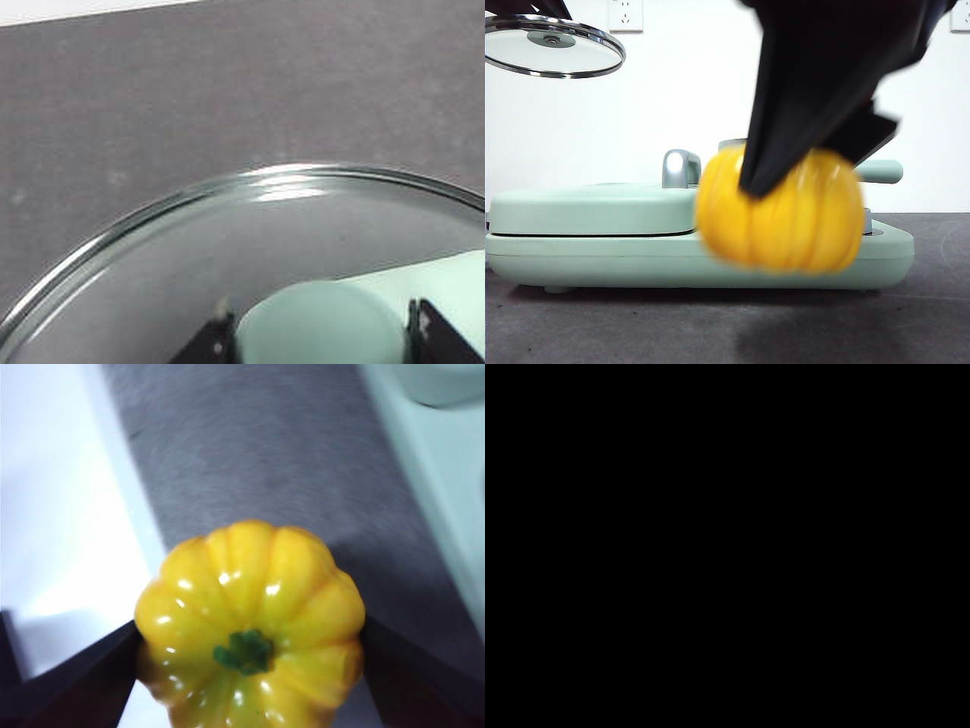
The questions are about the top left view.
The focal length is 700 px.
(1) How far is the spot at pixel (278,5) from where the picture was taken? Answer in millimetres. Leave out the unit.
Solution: 647
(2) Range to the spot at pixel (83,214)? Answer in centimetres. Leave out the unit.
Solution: 49
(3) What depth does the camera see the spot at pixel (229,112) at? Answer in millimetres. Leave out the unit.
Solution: 552
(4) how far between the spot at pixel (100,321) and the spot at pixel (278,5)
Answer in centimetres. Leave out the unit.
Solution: 52
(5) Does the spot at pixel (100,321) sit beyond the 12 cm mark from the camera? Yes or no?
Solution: yes
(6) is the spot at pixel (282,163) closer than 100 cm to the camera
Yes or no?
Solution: yes
